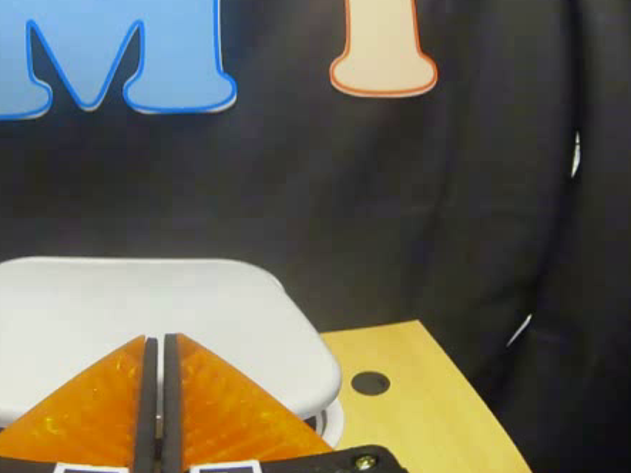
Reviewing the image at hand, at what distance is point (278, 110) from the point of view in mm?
541

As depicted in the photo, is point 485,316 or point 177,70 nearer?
point 177,70

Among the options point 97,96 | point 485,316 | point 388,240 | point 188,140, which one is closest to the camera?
point 97,96

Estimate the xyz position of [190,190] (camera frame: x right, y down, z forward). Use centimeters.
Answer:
(-15.3, -6.4, 54.2)

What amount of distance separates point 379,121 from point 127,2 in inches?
14.44

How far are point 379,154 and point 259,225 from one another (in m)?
0.196

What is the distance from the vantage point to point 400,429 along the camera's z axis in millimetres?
530

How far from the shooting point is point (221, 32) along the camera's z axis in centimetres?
47.3

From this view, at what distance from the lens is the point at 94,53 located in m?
0.425

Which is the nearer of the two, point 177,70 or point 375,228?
point 177,70

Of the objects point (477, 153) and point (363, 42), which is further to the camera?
point (477, 153)

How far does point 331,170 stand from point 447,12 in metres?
0.316

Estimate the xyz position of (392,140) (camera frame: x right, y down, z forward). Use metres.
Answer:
(0.111, -0.143, 0.617)

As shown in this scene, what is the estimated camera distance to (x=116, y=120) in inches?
18.51

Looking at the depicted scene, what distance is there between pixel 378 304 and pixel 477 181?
0.265m

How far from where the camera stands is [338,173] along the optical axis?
0.607m

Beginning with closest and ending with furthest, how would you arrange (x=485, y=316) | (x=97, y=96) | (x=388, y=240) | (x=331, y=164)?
(x=97, y=96) < (x=331, y=164) < (x=388, y=240) < (x=485, y=316)

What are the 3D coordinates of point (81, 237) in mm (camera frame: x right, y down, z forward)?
(-288, 9, 518)

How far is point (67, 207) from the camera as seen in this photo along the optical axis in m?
0.494

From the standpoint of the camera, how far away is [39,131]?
44.2 cm

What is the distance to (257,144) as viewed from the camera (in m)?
0.549

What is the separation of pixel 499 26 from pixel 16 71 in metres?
0.694

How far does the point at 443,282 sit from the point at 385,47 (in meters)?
0.435
